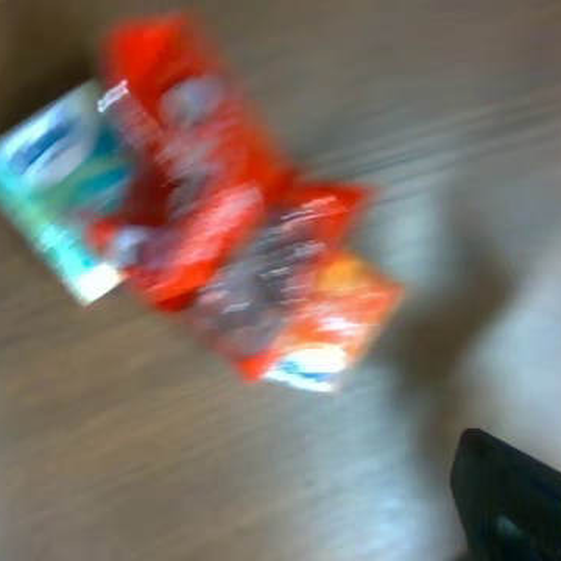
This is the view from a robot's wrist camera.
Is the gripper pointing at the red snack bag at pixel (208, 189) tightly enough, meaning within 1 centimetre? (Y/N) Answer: N
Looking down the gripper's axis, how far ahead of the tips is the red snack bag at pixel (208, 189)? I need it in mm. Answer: 96
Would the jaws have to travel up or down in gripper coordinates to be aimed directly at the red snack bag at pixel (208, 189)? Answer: up
